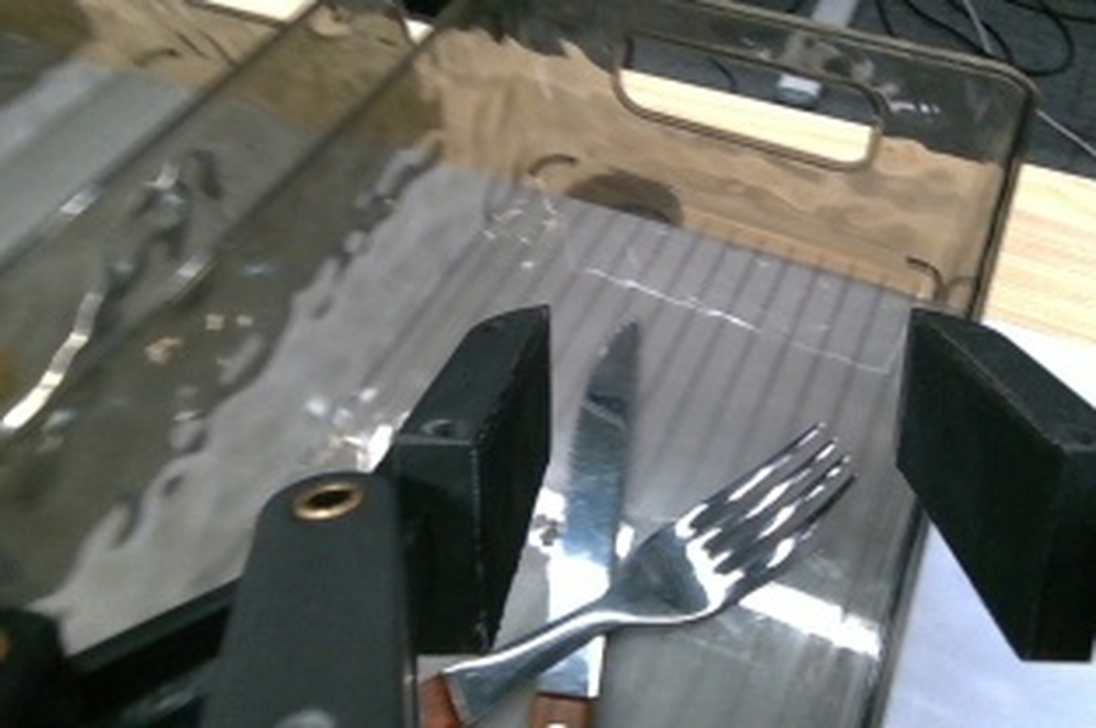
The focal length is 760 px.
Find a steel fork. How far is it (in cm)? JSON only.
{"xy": [705, 547], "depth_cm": 19.4}
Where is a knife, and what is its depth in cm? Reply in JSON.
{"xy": [600, 449], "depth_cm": 20.9}
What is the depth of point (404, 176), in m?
0.212
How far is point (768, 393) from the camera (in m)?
0.220
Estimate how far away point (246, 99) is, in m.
0.202
